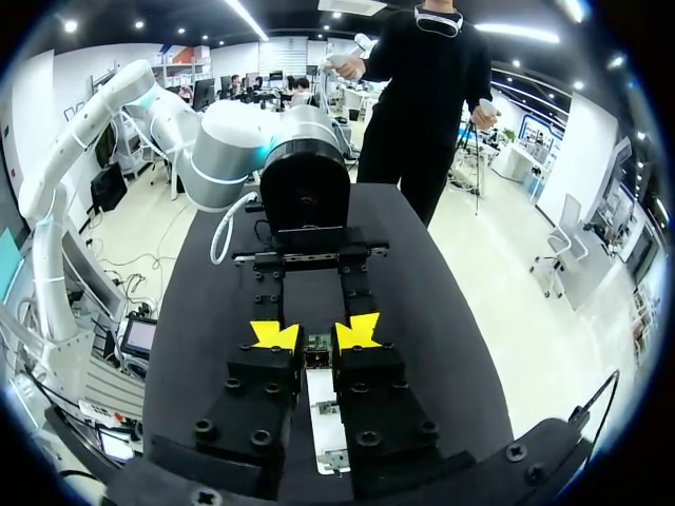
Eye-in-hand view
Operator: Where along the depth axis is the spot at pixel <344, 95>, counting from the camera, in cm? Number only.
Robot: 451.8
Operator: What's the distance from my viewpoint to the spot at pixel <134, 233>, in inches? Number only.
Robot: 63.9
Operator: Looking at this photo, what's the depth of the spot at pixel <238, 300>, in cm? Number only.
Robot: 41.1
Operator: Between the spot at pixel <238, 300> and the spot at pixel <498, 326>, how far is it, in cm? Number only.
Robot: 166.6
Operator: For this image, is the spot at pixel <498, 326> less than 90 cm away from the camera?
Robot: No
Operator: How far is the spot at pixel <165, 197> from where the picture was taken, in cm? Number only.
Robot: 204.6
